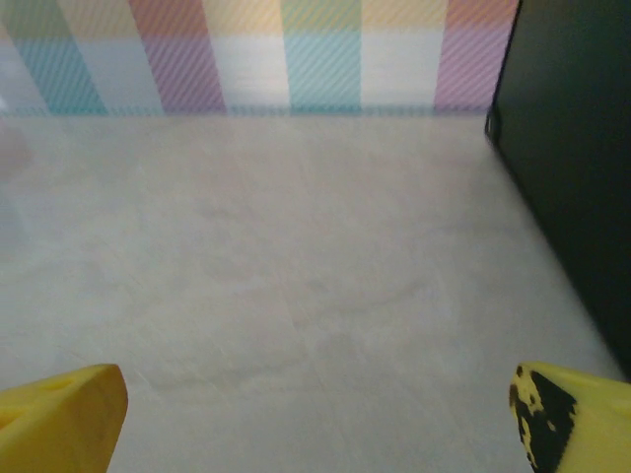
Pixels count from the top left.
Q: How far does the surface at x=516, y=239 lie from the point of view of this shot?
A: roughly 288 mm
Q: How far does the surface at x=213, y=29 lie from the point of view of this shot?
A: roughly 436 mm
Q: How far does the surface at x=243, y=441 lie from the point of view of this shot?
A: roughly 200 mm
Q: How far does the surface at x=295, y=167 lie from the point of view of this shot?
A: roughly 380 mm
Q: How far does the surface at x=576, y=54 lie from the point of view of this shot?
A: roughly 225 mm
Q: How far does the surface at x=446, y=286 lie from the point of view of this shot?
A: roughly 262 mm
